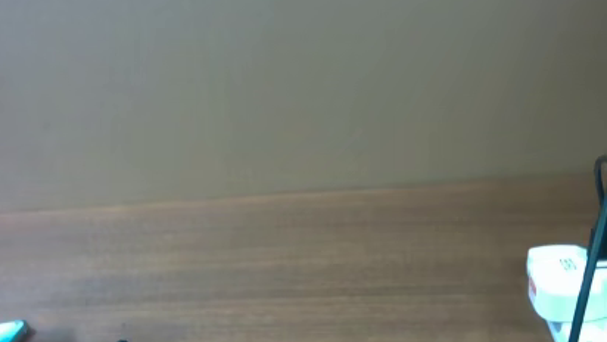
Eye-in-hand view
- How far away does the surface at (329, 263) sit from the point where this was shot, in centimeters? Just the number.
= 47.4
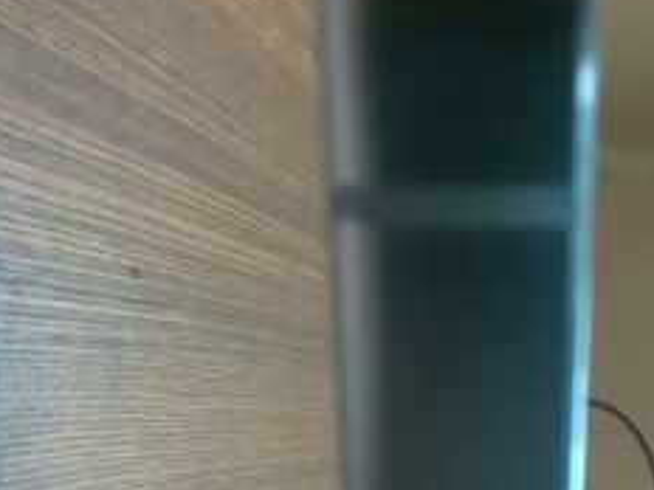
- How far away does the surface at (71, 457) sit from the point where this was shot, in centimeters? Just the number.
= 24.6
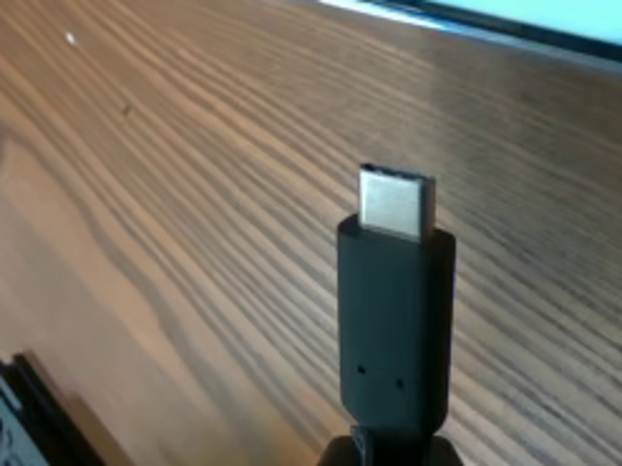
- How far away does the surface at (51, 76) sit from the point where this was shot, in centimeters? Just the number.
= 45.8
